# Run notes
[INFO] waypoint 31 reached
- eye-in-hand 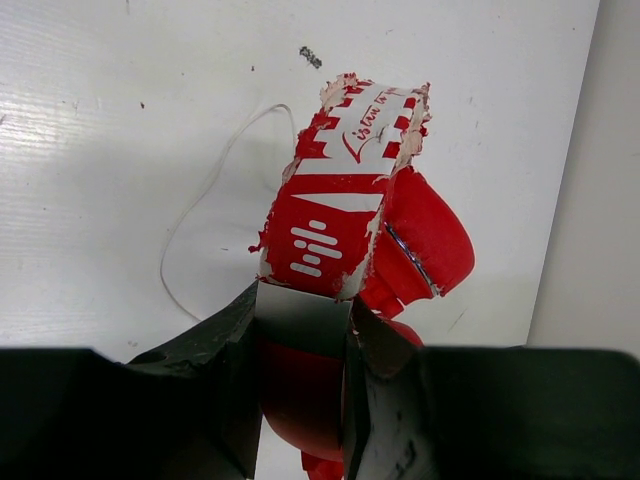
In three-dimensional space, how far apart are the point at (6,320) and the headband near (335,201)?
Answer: 34.5 centimeters
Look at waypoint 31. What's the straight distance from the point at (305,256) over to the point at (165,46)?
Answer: 32.4 centimeters
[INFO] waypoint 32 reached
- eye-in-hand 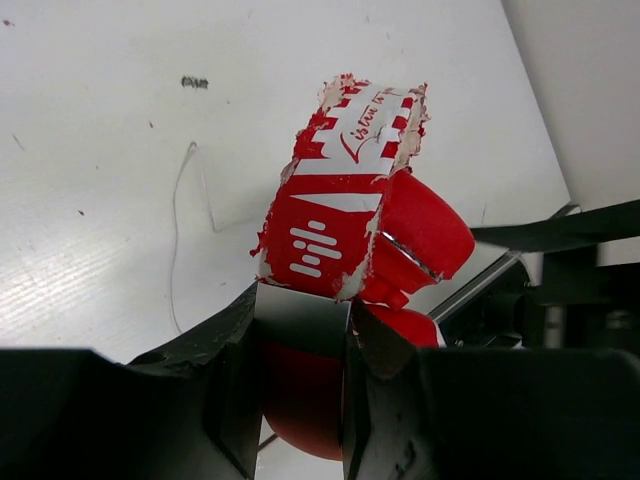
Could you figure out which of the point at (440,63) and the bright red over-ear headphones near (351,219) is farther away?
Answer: the point at (440,63)
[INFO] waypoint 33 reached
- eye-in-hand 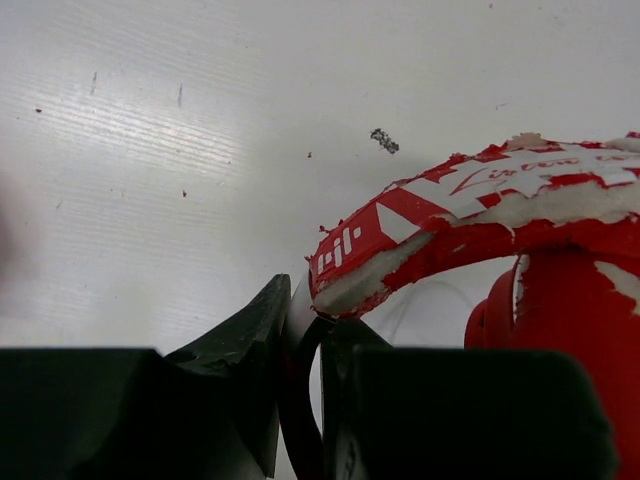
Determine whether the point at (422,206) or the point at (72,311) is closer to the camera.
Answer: the point at (422,206)
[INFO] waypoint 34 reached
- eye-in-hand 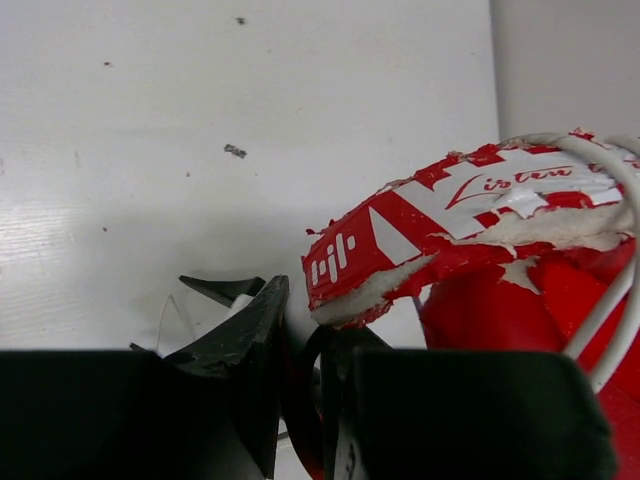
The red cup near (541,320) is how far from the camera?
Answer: 8.7 centimeters
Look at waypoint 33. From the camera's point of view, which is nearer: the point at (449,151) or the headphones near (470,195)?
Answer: the headphones near (470,195)
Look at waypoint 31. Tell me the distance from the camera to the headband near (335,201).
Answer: 9.7 centimeters
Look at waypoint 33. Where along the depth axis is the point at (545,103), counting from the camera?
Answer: 36.1 centimeters
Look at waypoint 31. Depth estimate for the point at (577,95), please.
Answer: 69.2 centimeters
